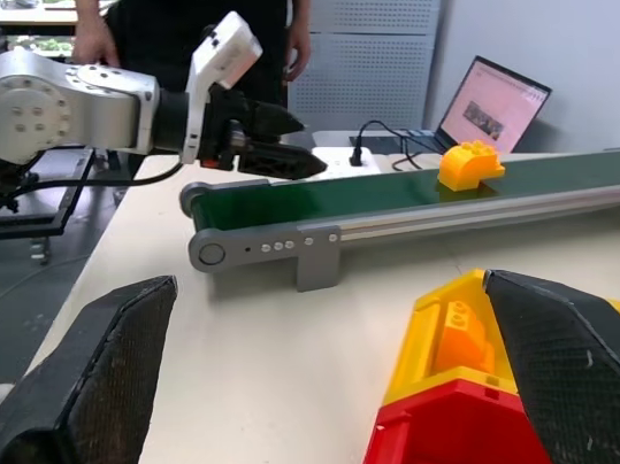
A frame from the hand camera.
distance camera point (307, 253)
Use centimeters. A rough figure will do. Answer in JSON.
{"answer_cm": 41}
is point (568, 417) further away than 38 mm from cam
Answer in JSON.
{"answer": true}
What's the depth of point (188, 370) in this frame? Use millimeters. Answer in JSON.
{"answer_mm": 340}
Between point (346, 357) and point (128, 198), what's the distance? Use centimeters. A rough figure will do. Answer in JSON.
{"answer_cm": 37}
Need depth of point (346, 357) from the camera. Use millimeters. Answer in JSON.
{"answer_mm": 360}
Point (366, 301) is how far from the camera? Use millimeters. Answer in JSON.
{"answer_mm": 421}
